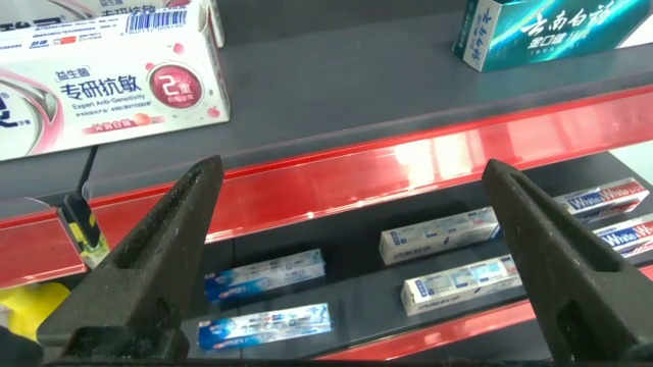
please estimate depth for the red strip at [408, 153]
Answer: about 21.0 centimetres
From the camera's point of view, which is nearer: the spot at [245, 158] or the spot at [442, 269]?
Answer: the spot at [245, 158]
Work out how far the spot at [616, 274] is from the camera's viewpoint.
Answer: about 7.6 centimetres
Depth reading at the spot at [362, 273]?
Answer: about 61.0 centimetres
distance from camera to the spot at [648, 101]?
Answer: about 23.1 centimetres
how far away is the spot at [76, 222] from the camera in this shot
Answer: about 18.4 centimetres
